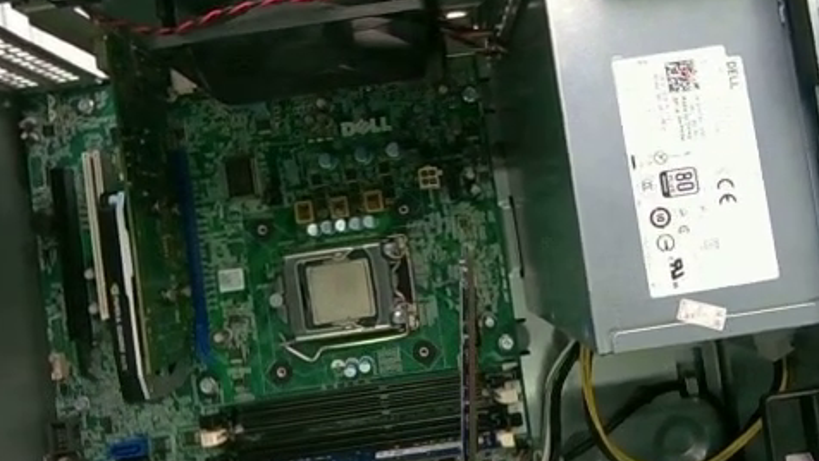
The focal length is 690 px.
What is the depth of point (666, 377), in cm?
36.6
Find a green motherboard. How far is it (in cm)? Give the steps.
Location: (310, 233)
Endpoints: (46, 296), (506, 262)
Span in the image = √((506 - 46)² + (296 - 262)²) = 461 px
True span ≈ 24.1 cm
Depth = focal length × true span / span in the image = 690 × 24.1 / 461 = 36.1 cm
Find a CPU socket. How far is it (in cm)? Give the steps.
Location: (351, 293)
Endpoints: (287, 310), (414, 287)
Span in the image = √((414 - 287)² + (310 - 287)²) = 129 px
True span ≈ 6.6 cm
Depth = focal length × true span / span in the image = 690 × 6.6 / 129 = 35.3 cm
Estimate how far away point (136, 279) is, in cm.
28.5
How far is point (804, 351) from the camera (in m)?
0.25
